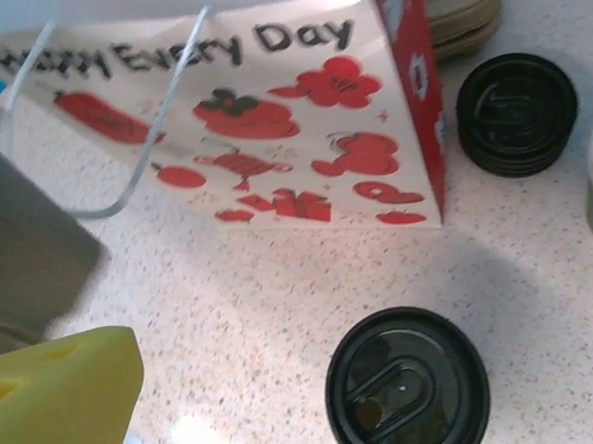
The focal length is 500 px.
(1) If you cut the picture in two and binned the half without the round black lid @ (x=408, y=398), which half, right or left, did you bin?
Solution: left
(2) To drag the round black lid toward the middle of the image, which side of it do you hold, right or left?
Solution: left
